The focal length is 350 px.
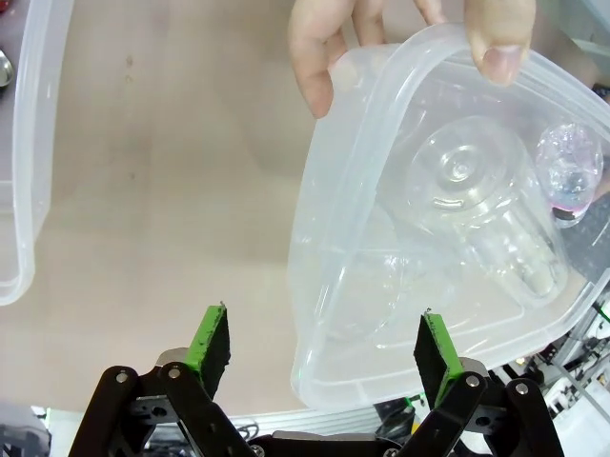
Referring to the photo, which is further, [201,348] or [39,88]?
[39,88]

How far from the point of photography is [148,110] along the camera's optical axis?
0.764 feet

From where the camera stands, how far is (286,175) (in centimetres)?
29.2

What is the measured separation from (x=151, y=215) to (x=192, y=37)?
0.148 meters

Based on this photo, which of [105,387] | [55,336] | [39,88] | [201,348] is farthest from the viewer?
[55,336]

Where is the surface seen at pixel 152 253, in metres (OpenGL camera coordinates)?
(-0.136, -0.018, -0.288)

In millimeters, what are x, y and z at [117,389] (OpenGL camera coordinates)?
(-60, -50, -92)

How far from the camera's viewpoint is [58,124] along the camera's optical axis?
213 mm

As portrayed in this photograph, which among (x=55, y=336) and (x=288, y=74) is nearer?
(x=288, y=74)

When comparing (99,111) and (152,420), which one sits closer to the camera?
(152,420)

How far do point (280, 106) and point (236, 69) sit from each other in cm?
4.6

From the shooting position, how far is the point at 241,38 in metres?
0.228

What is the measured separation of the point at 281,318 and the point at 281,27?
284 millimetres

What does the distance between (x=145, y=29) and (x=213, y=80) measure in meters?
0.068

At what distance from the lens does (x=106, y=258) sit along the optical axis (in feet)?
0.908

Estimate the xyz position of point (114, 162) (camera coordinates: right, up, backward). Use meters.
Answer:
(-0.151, 0.057, -0.243)

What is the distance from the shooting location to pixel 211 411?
0.088 metres

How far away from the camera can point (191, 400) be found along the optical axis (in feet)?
0.300

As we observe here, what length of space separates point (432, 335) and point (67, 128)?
0.923 feet

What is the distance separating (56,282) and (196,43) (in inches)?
9.87

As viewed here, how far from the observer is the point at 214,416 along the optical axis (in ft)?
0.283

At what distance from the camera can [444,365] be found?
110 millimetres

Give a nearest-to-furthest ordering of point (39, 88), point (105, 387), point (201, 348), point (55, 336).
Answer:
point (105, 387) < point (201, 348) < point (39, 88) < point (55, 336)
